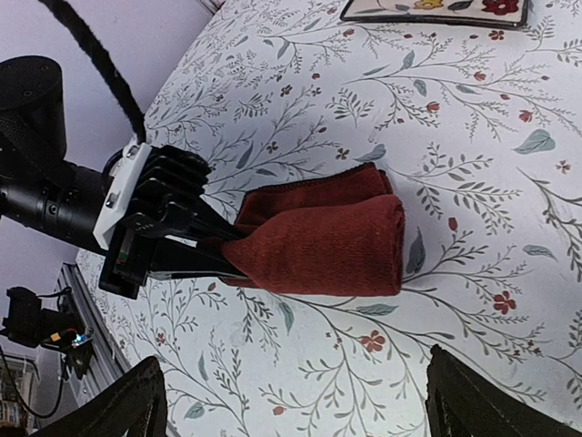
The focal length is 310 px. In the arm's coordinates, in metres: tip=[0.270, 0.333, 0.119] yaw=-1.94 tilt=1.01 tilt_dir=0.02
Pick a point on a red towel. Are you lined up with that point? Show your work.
Red towel: at (326, 236)
Going straight down, the gripper lands at: (386, 361)
Offset right in the picture ≈ -0.012 m
Offset up in the picture ≈ 0.073 m
Picture right, in the arm's axes = (cos(yaw), sin(yaw)) = (cos(-1.94), sin(-1.94)) = (-0.361, -0.933)
Picture up, in the arm's axes = (-sin(yaw), cos(yaw)) = (0.933, -0.361)
Move = offset right × picture right + offset up × picture up = -0.012 × (-0.361, -0.933) + 0.073 × (0.933, -0.361) = (0.072, -0.015) m
New position = tip + move = (0.270, 0.333) + (0.072, -0.015) = (0.342, 0.318) m
Distance to move = √(0.072² + (-0.015)²) = 0.074 m
Lined up (within 0.02 m)? 0.074 ≥ 0.02, so no
